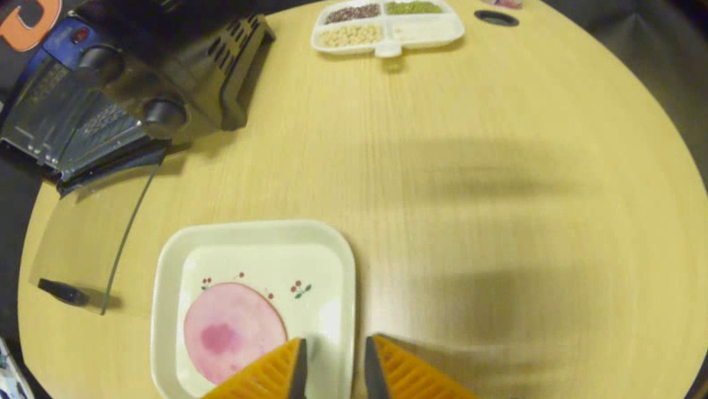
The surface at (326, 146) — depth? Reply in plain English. From the lens, the surface at (326, 146) is about 21 cm away.
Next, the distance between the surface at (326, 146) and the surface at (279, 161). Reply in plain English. Straight-line distance, the surface at (326, 146) to the surface at (279, 161): 4 cm.
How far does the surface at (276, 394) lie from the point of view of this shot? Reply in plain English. The distance between the lens and the surface at (276, 394) is 8 cm.
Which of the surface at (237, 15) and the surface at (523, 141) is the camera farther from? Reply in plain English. Of the two, the surface at (237, 15) and the surface at (523, 141), the farther is the surface at (237, 15).
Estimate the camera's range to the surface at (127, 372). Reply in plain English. The distance from the camera to the surface at (127, 372) comes out to 16 cm.
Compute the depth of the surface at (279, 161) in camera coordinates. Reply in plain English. From where the picture was taken, the surface at (279, 161) is about 21 cm away.
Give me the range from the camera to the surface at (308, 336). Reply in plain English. The range from the camera to the surface at (308, 336) is 15 cm.
